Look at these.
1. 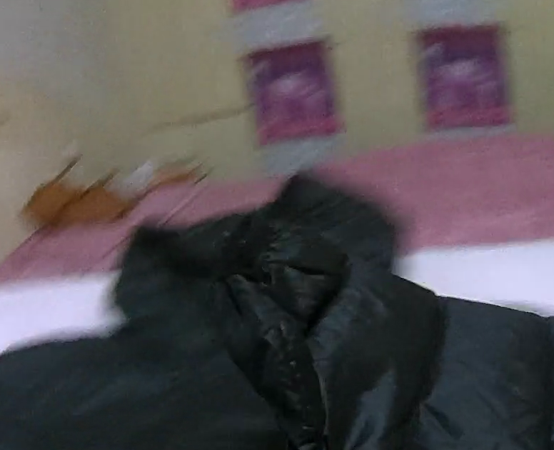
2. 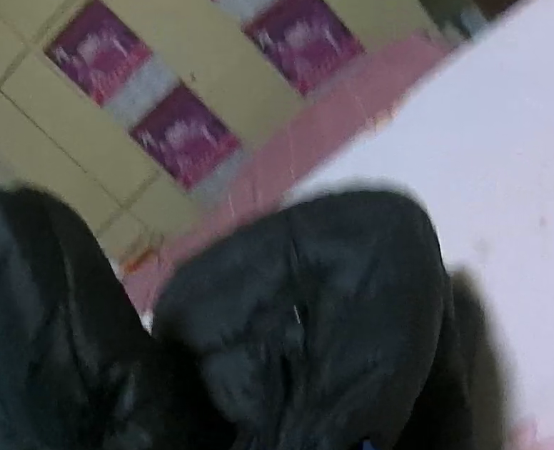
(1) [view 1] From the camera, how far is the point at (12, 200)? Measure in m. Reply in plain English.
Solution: 1.54 meters from the camera.
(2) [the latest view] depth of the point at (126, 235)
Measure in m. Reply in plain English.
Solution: The camera is 2.65 meters from the point at (126, 235).
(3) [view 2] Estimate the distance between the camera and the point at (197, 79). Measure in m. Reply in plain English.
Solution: It's roughly 2.39 meters from the lens.
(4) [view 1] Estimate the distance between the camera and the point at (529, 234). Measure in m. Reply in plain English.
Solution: That's 1.08 meters.
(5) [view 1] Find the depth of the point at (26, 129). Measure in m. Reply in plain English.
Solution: That's 1.64 meters.
